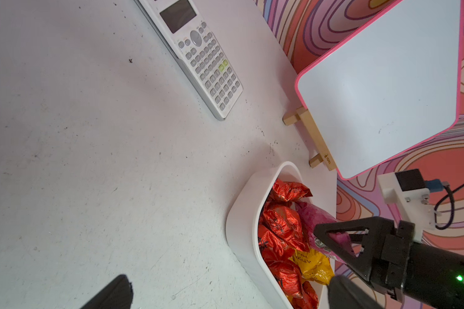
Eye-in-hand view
Query: Put a dot at the midpoint of the calculator and the pink sachet at 314,217: is the pink sachet at 314,217 to the dot's right or left?
Result: Right
Query: If the pink sachet at 314,217 is pushed straight away from the calculator, which way does the pink sachet at 314,217 slide in the image, right or left?
Result: Right
Query: Discarding the one that sits higher in the picture, which of the calculator or the pink sachet at 314,217 is kept?
Result: The pink sachet
